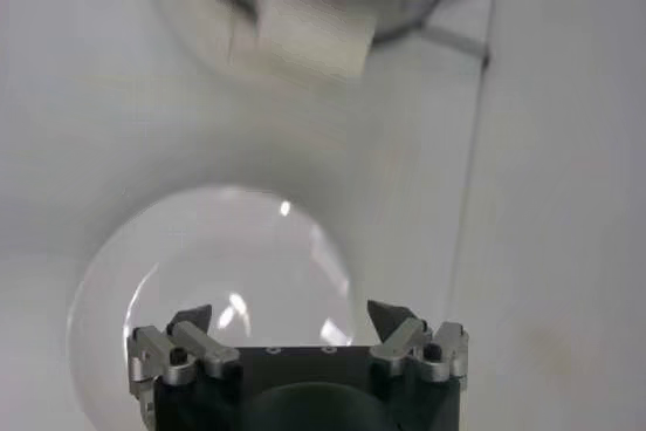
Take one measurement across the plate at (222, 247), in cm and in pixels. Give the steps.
Real span ≈ 29.6 cm
Edge pixels: (68, 347), (329, 241)
Apparent span = sqrt((329 - 68)^2 + (347 - 241)^2) = 282 px
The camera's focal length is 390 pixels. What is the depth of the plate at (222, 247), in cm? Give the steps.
Depth = focal length * real span / apparent span = 390 * 29.6 / 282 = 40.9 cm
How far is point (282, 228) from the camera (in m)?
0.438
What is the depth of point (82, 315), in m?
0.382
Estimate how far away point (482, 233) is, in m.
0.491
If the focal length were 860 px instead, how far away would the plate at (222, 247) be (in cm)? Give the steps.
Depth = focal length * real span / apparent span = 860 * 29.6 / 282 = 90.3 cm
